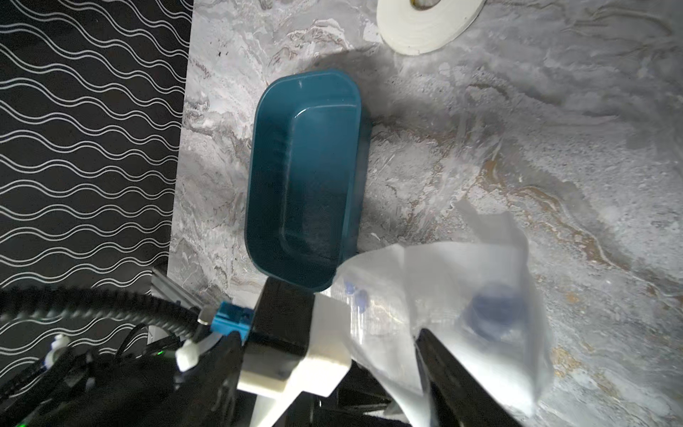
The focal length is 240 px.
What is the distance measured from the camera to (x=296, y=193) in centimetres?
37.5

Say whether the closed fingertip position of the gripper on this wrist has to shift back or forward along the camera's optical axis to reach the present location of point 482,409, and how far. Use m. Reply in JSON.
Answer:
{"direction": "back", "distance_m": 0.036}

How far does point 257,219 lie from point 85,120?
443mm

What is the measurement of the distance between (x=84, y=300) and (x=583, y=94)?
1.161ft

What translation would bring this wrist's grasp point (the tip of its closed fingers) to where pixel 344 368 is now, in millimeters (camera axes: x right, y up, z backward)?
(5, -12, -6)

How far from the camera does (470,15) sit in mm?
247

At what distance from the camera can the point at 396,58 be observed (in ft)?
0.97

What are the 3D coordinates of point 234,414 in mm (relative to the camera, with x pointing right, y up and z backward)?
(-55, -108, -136)

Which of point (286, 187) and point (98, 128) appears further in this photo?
point (98, 128)

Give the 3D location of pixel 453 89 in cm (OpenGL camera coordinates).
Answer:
(13.5, 12.3, -26.2)

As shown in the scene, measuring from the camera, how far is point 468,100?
0.26 metres

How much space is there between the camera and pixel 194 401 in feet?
0.21

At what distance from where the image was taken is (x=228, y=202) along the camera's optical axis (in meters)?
0.47

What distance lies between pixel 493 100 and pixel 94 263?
0.78 metres

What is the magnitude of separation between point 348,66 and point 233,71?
0.26 metres

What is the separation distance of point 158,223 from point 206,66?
0.39m

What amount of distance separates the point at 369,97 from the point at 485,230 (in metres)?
0.20

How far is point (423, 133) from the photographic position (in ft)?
0.92

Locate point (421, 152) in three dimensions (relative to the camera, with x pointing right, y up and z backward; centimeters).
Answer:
(10.6, 6.2, -28.0)

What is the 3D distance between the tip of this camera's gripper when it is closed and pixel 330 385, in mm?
26

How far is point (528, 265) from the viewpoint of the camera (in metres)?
0.23

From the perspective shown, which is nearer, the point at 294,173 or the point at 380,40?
the point at 380,40

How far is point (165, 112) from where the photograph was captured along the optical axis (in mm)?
592

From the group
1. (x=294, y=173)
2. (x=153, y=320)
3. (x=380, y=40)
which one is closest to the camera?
(x=153, y=320)

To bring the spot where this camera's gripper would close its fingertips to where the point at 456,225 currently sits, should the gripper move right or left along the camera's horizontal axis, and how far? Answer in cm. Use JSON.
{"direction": "right", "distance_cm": 13.7}

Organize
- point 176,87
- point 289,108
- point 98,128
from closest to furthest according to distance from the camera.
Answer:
point 289,108, point 98,128, point 176,87

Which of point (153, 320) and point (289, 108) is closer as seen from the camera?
point (153, 320)
